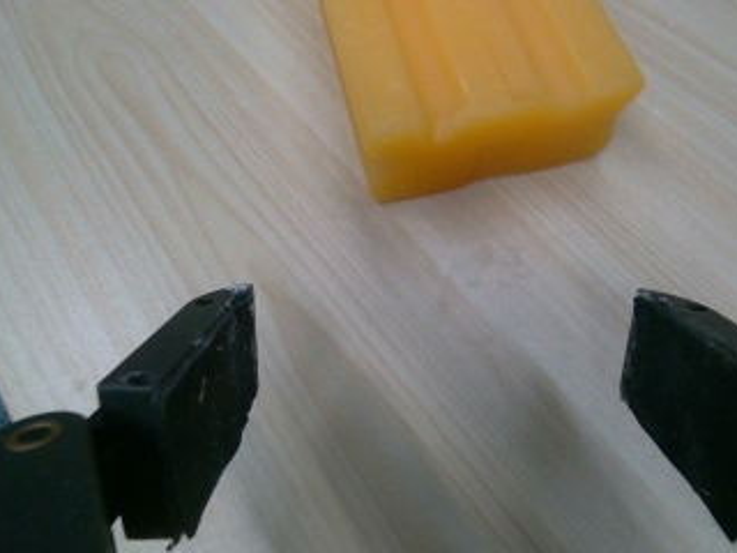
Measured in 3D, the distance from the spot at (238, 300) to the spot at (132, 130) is 4.0 inches.
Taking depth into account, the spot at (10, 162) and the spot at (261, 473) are 4.8 inches apart.
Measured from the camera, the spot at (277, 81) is 6.4 inches away.
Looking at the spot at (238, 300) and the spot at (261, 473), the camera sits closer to the spot at (238, 300).
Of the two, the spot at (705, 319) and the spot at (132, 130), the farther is the spot at (132, 130).
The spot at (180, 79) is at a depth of 6.5 inches.
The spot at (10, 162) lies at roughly 6.2 inches from the camera.
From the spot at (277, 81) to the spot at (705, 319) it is 5.4 inches.
